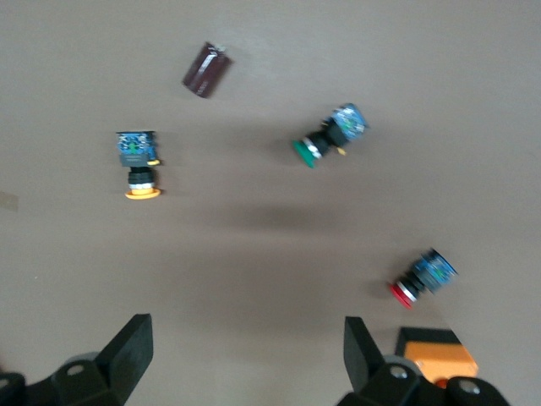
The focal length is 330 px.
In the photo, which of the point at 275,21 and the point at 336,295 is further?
the point at 336,295

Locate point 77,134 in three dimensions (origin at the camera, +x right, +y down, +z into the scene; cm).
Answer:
(-23.7, -8.4, 39.4)

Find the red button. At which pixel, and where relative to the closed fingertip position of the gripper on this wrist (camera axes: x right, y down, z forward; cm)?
(423, 280), offset (20.0, 3.6, 24.6)

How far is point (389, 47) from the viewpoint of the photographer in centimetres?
34.8

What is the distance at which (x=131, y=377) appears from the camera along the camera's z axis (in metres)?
0.128

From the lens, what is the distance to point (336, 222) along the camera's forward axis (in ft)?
1.368

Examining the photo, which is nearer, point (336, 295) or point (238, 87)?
point (238, 87)

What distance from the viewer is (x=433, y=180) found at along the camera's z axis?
1.293 ft

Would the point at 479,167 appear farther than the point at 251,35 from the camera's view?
Yes

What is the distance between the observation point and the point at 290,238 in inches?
16.83

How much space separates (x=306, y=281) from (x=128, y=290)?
0.834 ft

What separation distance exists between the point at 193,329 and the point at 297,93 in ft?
1.184

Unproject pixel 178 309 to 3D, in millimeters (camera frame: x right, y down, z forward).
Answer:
(-136, 152, 472)

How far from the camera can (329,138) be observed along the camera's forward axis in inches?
14.24

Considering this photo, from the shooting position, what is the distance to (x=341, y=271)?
1.444 ft

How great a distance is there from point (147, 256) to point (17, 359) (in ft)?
0.993

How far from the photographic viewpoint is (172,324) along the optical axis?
48.1cm

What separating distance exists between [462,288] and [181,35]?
47.4 cm
